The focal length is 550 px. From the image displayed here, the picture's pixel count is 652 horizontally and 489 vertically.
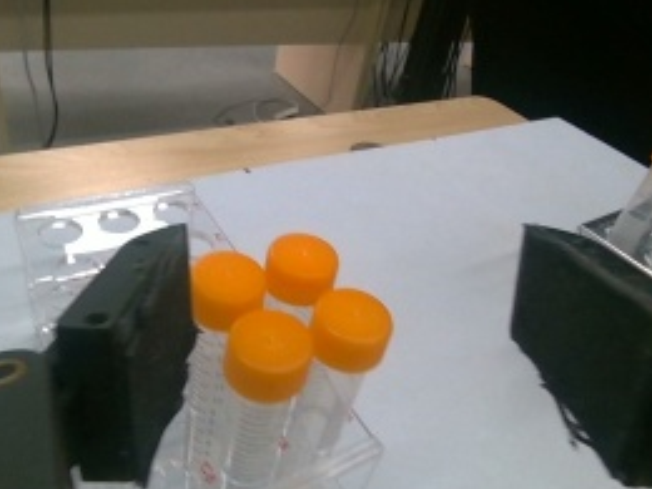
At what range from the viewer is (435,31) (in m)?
1.482

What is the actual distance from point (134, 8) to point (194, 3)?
165 mm

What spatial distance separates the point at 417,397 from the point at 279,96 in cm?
204.1

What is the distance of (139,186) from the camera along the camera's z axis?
40.8 centimetres

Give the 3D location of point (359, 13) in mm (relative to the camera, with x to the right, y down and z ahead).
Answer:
(104, -727, 1736)

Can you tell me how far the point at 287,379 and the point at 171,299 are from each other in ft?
0.158

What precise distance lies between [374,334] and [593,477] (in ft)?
0.625

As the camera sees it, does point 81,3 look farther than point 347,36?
No

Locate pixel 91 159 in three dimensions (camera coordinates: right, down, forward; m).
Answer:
(-0.186, -0.068, 0.424)

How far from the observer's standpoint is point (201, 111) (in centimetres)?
196.5

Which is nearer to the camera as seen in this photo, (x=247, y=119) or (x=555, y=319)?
(x=555, y=319)

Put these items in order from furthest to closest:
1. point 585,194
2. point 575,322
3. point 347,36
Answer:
point 347,36 → point 585,194 → point 575,322

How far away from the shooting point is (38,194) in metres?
0.376

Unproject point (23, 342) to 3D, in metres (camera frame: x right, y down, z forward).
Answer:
(-0.145, 0.047, 0.252)

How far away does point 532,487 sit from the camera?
0.820 feet

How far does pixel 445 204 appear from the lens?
43.3 centimetres

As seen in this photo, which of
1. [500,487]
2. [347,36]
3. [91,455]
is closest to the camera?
[91,455]

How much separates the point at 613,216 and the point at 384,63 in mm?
1626

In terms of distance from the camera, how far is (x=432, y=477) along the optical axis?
9.58 inches

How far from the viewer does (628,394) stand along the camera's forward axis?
3.10 inches

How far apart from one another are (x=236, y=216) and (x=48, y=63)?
4.124 ft

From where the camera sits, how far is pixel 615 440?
8.1cm

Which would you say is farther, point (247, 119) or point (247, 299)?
point (247, 119)
